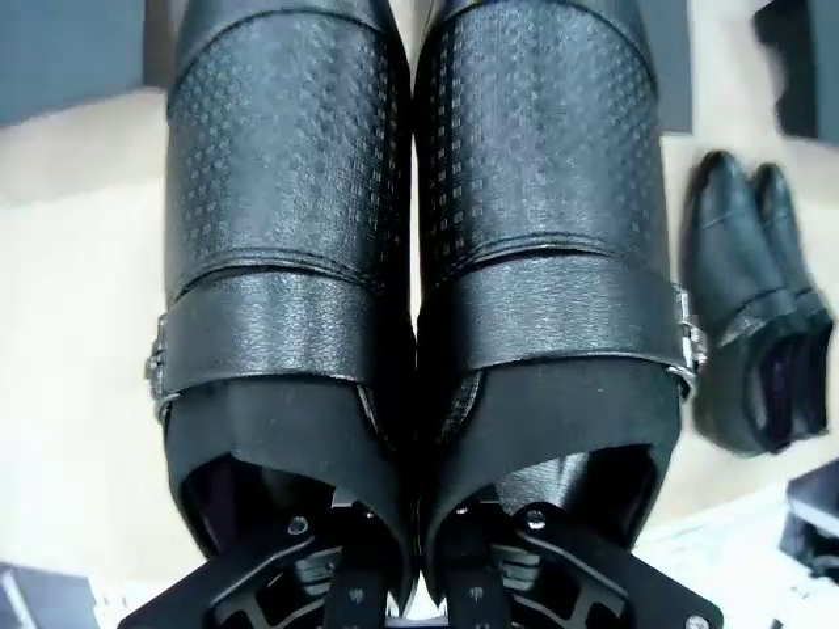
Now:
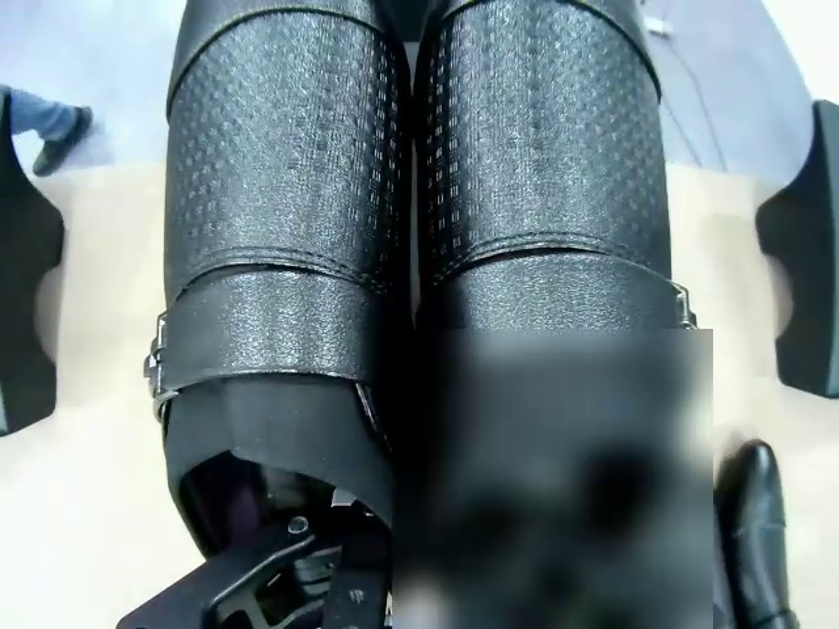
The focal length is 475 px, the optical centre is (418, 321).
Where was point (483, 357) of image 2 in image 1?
moved
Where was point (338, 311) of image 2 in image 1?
moved
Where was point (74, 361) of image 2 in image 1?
hidden
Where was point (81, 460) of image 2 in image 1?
hidden
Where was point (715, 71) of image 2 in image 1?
out of view
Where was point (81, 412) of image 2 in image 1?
hidden
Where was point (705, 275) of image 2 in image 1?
[716, 49]
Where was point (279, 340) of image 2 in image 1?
moved
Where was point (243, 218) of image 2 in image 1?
moved
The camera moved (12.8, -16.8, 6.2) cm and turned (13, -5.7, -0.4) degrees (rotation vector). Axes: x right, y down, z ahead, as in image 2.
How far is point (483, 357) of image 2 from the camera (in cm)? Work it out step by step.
Same point in image 1: it moved, so can't triangulate
Estimated depth ~ 9.4 cm
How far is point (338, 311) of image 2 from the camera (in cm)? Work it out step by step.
Same point in image 1: it moved, so can't triangulate
Estimated depth ~ 9.9 cm
